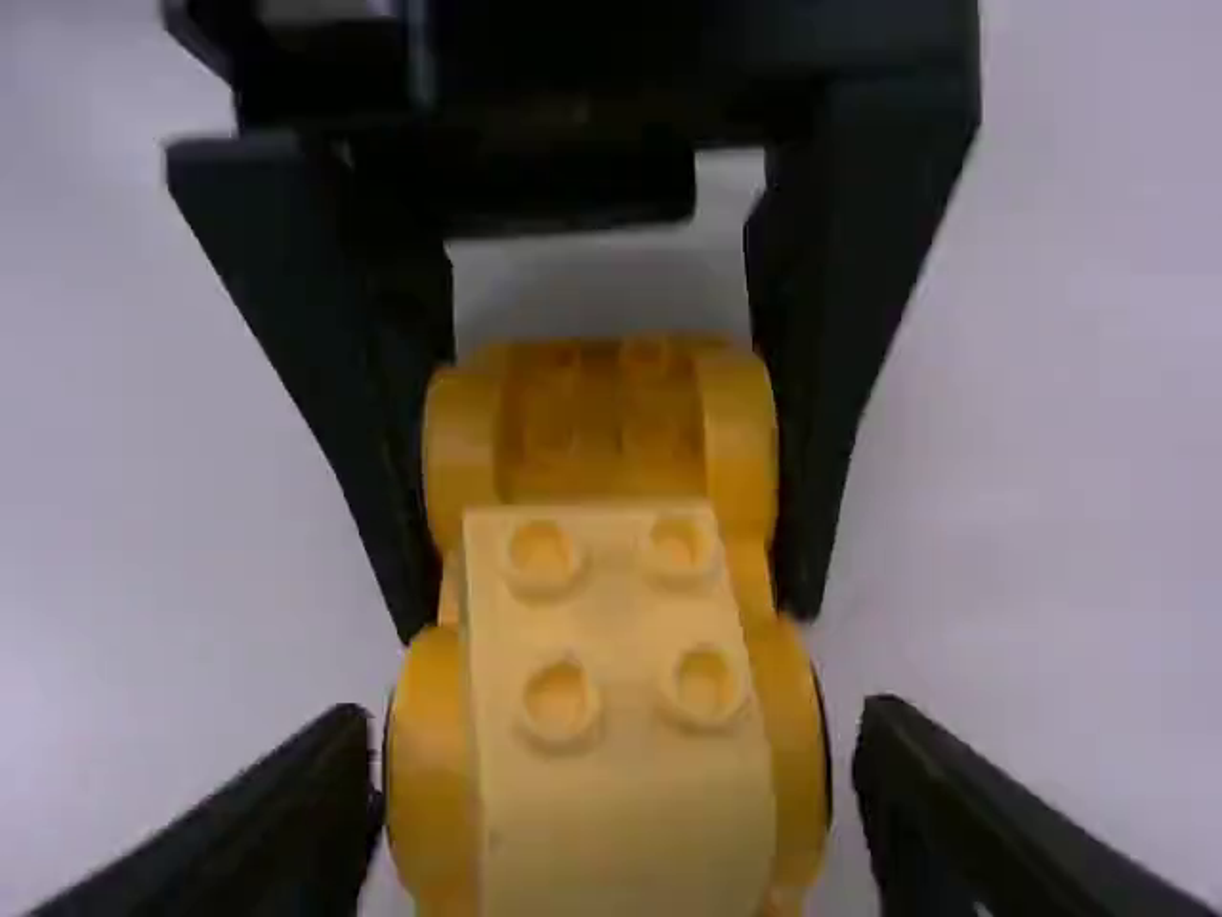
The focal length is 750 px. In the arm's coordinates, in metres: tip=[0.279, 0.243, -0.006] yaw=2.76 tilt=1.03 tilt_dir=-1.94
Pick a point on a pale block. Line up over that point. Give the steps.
Pale block: at (621, 669)
Where the gripper would land: (618, 741)
Gap right in the picture ≈ 0.000 m
Gap up in the picture ≈ 0.004 m
Picture right, in the arm's axes = (cos(yaw), sin(yaw)) = (cos(2.76), sin(2.76)) = (-0.928, 0.372)
Picture up, in the arm's axes = (-sin(yaw), cos(yaw)) = (-0.372, -0.928)
Move = gap right · picture right + gap up · picture up = 0.000 · (-0.928, 0.372) + 0.004 · (-0.372, -0.928) = (-0.001, -0.004) m
Goal = tip + move = (0.279, 0.243) + (-0.001, -0.004) = (0.278, 0.239) m
Distance to move = √((-0.001)² + (-0.004)²) = 0.004 m
Lined up before moving (within 0.02 m)? 0.004 < 0.02, so yes
